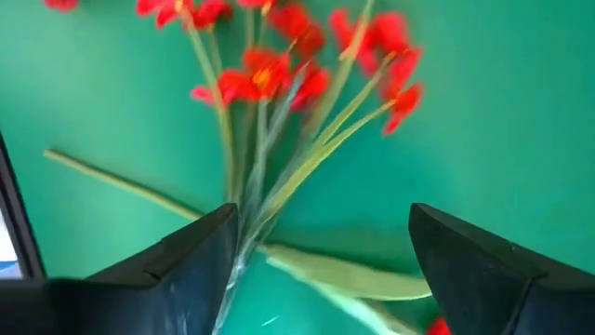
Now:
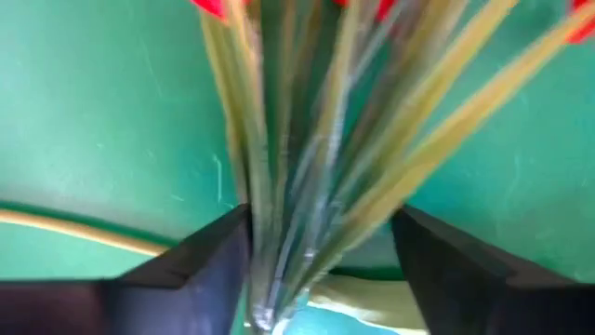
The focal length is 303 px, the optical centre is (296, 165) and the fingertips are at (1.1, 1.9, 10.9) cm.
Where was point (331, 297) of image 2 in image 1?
[278, 257]
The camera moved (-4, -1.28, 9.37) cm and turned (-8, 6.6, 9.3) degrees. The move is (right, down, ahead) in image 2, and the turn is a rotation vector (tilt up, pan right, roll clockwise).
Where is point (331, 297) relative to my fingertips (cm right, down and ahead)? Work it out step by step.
In image 1: (278, 257)
Lens distortion: small
With the camera's turn undone = (278, 257) rotated by (8, -6.6, -9.3) degrees = (255, 218)
Shift in y = 218 - 297 = -79 px
Pixels from centre = 218 - 165 = 53 px
Depth = (focal length × move down - pixels from centre × move ahead) / shift = (303 × (-1.28) - 53 × 9.37) / (-79) = (-387.84 - 496.61) / (-79) = -884.45 / (-79) = 11.2 cm
Right of the camera = (x - centre x) × depth / focal length = (331 - 296) × 11.2 / 303 = 1.3 cm
Down from the camera = (y - centre y) × depth / focal length = (297 - 165) × 11.2 / 303 = 4.9 cm
Offset = (right, down, depth) - fingertips = (1.3, 4.9, 11.2) - (1.1, 1.9, 10.9) = (0.2, 3.0, 0.3) cm
If I closed now, would that point be between the fingertips? no
